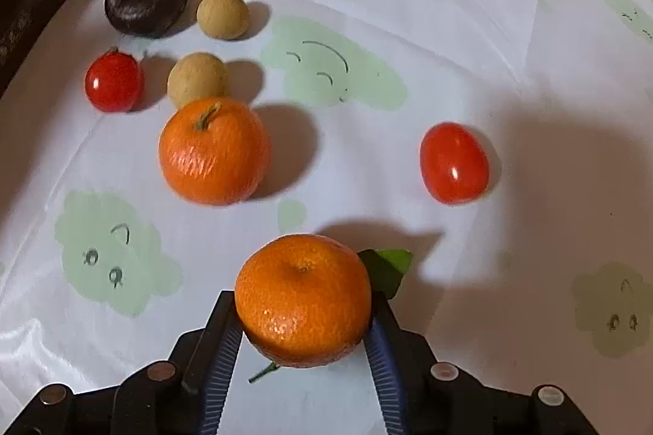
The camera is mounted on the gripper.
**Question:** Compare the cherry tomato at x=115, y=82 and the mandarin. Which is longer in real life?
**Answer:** mandarin

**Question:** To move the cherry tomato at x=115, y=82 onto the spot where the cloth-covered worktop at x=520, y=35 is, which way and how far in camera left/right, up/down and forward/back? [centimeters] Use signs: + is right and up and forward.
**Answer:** +20, +4, +2

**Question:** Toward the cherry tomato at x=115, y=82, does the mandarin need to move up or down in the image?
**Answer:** up

